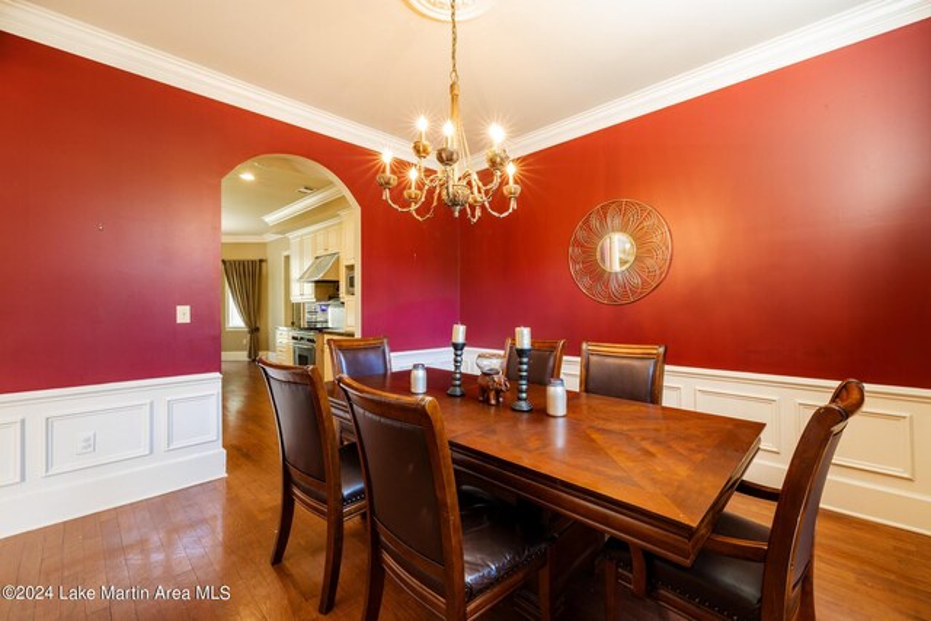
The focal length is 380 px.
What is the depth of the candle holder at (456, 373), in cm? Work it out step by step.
Edge pixels: (456, 342), (456, 397)
True size ≈ 28.9 cm
Size in pixels = 397 - 342 = 55 px
Depth = focal length × true size / size in pixels = 380 × 28.9 / 55 = 199.7 cm
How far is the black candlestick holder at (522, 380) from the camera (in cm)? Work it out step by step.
Edge pixels: (521, 347), (521, 412)
True size ≈ 29.0 cm
Size in pixels = 412 - 347 = 65 px
Depth = focal length × true size / size in pixels = 380 × 29.0 / 65 = 169.5 cm
